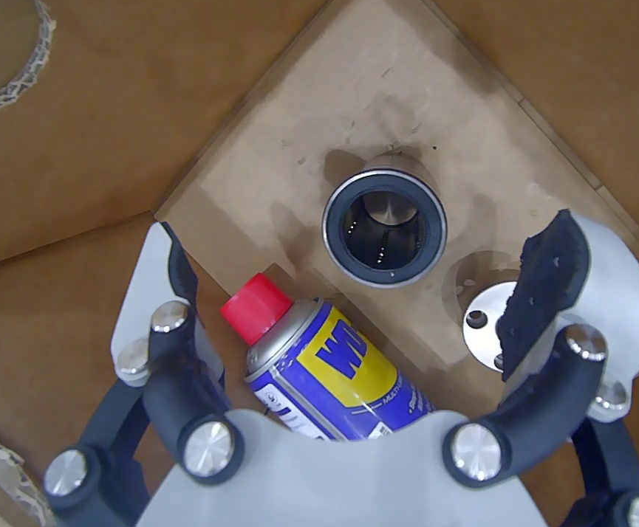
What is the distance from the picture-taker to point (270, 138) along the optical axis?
21.0 centimetres

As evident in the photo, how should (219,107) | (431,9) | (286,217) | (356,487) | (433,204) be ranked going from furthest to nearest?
1. (286,217)
2. (219,107)
3. (431,9)
4. (433,204)
5. (356,487)

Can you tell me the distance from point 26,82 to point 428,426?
134 mm

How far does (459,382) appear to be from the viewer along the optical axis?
0.236 meters

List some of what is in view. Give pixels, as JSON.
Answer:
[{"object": "steel cylindrical bearing", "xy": [385, 233]}]

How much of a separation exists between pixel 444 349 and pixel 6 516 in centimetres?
21.4

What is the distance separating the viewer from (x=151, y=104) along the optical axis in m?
0.147

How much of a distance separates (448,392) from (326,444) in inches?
8.06

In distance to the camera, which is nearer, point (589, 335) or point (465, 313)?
point (589, 335)

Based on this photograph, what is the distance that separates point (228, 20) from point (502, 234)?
0.177m

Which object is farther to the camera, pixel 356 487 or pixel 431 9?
pixel 431 9

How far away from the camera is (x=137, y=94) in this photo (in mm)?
135

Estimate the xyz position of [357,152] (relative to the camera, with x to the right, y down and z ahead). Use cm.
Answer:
(2.0, -6.4, 20.0)

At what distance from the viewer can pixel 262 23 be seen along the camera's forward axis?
0.149 m

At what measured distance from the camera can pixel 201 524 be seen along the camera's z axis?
0.059m

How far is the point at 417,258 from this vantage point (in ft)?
0.470

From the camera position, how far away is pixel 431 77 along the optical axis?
17.3cm

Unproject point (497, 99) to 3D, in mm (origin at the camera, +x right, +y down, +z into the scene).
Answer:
(94, -87, 168)
